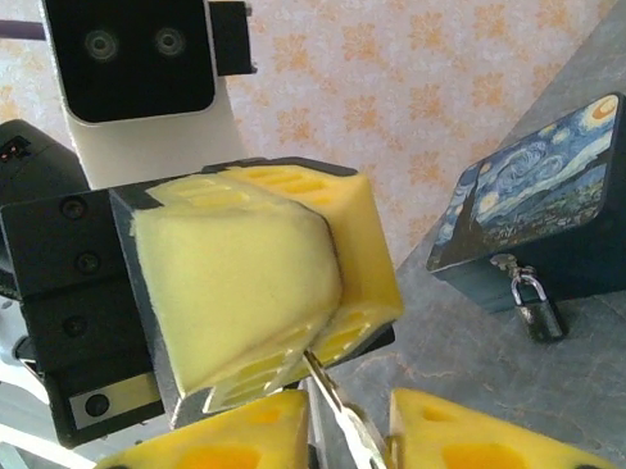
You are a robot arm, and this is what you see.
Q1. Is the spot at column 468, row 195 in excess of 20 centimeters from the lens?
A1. yes

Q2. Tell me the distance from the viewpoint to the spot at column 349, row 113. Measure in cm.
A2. 69.0

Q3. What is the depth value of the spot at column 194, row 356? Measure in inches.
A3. 3.4

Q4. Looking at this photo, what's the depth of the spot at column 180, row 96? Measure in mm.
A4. 149

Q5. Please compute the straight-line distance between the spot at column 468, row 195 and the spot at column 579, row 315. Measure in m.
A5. 0.146

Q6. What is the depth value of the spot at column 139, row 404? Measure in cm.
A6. 14.5

